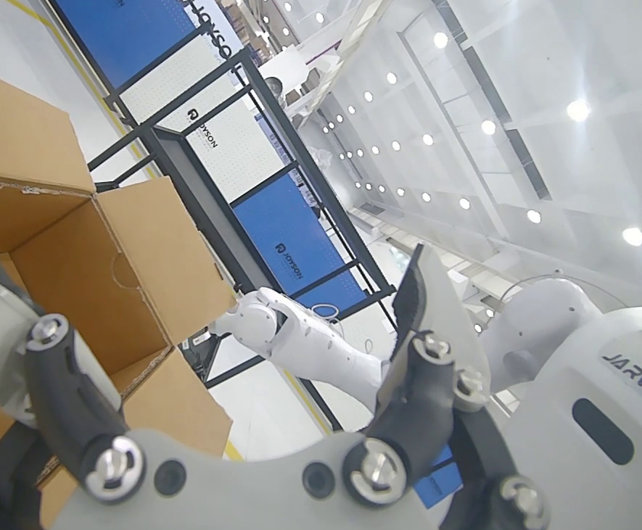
Question: the camera and pixel (605, 349) more than 0.52 m apart?
(A) Yes
(B) No
Answer: B

Question: the camera and pixel (75, 13) more than 1 m apart?
(A) Yes
(B) No
Answer: A

Question: the camera and pixel (373, 233) more than 3 m apart?
(A) No
(B) Yes
Answer: B

Question: the camera and pixel (252, 437) more than 1.7 m apart?
(A) No
(B) Yes
Answer: B

Question: the camera and pixel (33, 6) more than 4 m apart?
(A) No
(B) Yes
Answer: A

Question: the camera and pixel (328, 150) more than 3 m apart?
(A) No
(B) Yes
Answer: B

Question: Guess how far pixel (1, 40) is from the lens.
(A) 3.22 m
(B) 1.52 m
Answer: B

